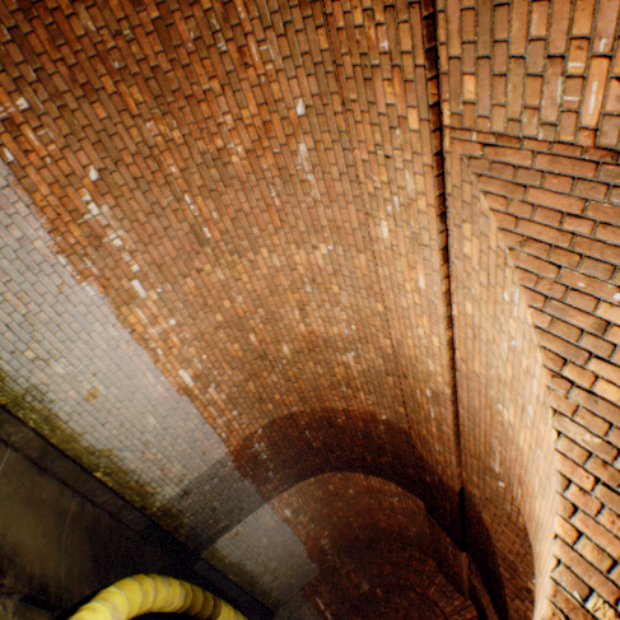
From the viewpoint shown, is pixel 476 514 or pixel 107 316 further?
pixel 476 514

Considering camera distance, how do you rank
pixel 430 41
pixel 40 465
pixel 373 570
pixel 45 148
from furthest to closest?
1. pixel 373 570
2. pixel 40 465
3. pixel 45 148
4. pixel 430 41

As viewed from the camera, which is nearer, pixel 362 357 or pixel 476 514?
pixel 362 357

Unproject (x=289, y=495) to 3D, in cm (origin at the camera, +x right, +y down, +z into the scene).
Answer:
(-47, 393, 879)

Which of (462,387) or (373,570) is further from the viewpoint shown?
(373,570)

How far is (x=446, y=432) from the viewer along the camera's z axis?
17.2 ft

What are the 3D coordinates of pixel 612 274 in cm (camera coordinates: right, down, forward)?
(150, -18, 218)

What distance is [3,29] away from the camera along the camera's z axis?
2975 mm

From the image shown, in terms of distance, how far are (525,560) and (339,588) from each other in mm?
7390

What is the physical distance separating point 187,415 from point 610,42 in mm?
5997

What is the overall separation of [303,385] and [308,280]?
90.2 inches

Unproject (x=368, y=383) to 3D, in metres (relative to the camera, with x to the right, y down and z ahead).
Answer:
(0.85, 1.10, 6.28)

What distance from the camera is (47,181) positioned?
3.66m

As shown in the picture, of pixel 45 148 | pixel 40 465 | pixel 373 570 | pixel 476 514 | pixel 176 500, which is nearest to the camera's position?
pixel 45 148

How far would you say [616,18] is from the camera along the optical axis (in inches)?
66.3

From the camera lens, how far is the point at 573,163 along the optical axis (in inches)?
84.4

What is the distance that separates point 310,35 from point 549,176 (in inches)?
77.5

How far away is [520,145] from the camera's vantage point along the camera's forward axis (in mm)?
2312

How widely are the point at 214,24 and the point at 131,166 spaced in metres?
1.54

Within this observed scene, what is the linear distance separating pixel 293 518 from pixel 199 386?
511 centimetres

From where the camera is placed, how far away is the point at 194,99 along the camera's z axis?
363 cm

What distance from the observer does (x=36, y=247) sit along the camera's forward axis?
3.87 meters

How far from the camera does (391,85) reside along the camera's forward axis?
8.55 ft
